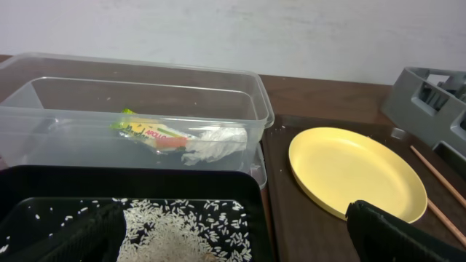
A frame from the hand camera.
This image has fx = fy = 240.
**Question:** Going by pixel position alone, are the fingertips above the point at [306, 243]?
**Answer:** yes

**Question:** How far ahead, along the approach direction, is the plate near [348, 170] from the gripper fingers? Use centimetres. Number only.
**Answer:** 22.0

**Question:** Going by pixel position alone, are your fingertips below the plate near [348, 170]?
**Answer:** yes

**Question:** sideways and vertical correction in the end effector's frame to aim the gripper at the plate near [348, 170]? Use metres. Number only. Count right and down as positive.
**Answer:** (0.170, 0.135)

